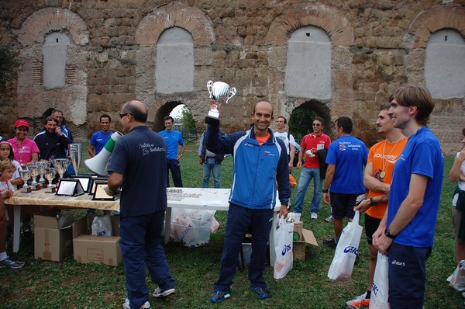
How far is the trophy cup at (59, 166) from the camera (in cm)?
462.5
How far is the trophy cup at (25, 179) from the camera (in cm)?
441.4
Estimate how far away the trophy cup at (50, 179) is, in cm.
456.2
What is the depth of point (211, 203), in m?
4.215
